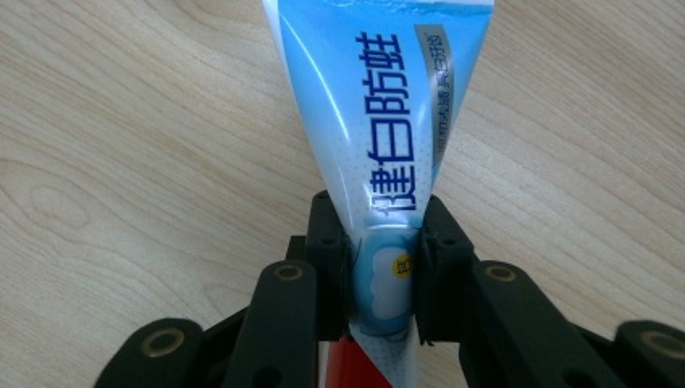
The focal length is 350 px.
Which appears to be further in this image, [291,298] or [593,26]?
[593,26]

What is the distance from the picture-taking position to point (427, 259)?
7.8 cm

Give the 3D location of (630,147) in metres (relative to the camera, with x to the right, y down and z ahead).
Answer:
(0.112, -0.018, 0.135)

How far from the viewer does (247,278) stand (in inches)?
5.50

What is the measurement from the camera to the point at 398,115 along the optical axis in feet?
0.25

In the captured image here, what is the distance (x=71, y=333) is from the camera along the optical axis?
0.14m

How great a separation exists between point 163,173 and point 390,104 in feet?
0.33

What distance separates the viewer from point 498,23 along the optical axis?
0.428 feet

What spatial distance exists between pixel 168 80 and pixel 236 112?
28mm

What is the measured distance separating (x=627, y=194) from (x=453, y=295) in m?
0.11

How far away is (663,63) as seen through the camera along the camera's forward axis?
0.432 ft

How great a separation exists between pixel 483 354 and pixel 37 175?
0.17 m

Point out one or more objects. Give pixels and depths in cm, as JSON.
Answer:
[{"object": "blue-and-white toothpaste tube", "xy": [388, 122], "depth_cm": 7.7}]

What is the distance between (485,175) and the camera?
13.6 cm

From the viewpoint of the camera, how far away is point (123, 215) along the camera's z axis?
138 mm

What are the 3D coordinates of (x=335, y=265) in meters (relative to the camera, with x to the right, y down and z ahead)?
(-0.001, 0.016, 0.078)

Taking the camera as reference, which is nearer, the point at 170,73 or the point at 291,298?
the point at 291,298
